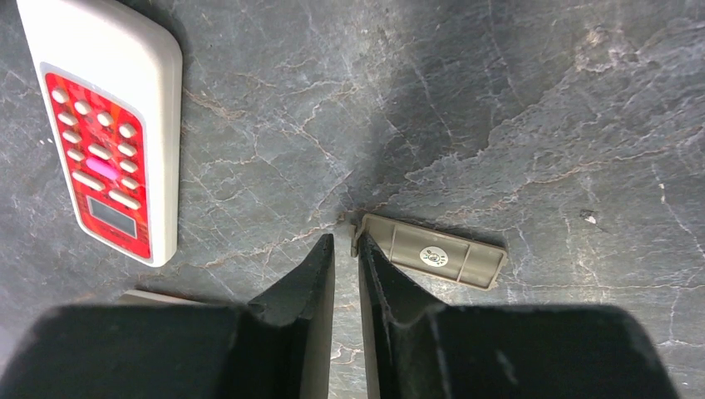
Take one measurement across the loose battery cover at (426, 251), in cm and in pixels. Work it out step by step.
Actual span ~ 5.9 cm
Opposite edges: (354, 232), (498, 270)
Span in the image = sqrt((498 - 354)**2 + (270 - 232)**2) = 149 px
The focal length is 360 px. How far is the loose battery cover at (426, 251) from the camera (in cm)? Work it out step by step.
Distance from the camera = focal length * actual span / span in the image = 360 * 5.9 / 149 = 14.3 cm
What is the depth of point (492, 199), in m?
0.123
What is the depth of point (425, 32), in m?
0.099
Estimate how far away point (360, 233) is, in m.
0.151
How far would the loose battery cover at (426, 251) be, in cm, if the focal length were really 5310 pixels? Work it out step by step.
Distance from the camera = focal length * actual span / span in the image = 5310 * 5.9 / 149 = 210.3 cm
